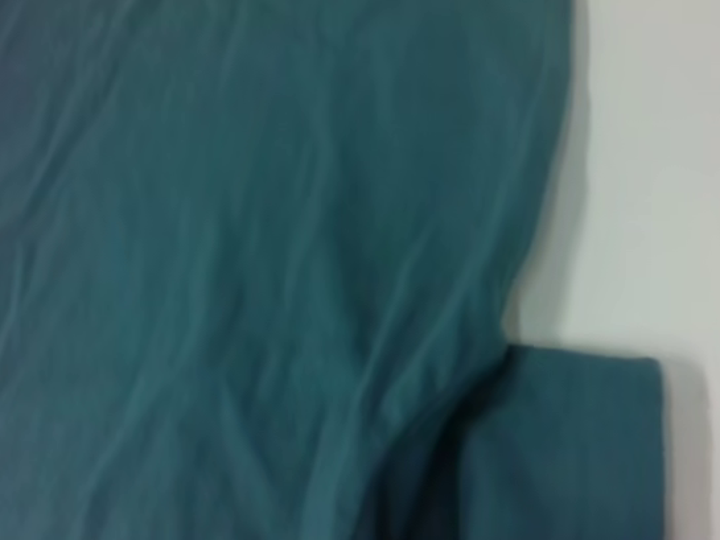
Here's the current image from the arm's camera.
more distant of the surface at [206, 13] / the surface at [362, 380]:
the surface at [206, 13]
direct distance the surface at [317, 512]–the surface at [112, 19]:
303mm
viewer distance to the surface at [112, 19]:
430mm
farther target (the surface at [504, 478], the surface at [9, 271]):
the surface at [9, 271]
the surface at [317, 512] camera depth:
243mm
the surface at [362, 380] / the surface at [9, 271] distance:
200mm
